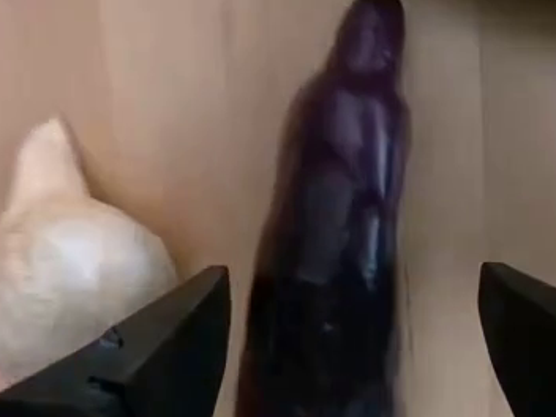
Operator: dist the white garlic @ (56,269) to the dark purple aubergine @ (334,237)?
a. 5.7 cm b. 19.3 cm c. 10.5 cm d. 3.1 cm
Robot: a.
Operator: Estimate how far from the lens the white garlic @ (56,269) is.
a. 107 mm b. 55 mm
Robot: a.
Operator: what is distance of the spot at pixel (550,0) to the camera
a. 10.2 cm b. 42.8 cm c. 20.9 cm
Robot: a.
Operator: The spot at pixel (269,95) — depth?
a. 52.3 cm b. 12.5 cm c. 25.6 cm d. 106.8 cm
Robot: b.
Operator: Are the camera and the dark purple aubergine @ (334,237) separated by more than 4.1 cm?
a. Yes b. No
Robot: a.
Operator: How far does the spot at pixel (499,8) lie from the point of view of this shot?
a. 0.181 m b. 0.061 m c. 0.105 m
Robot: c.
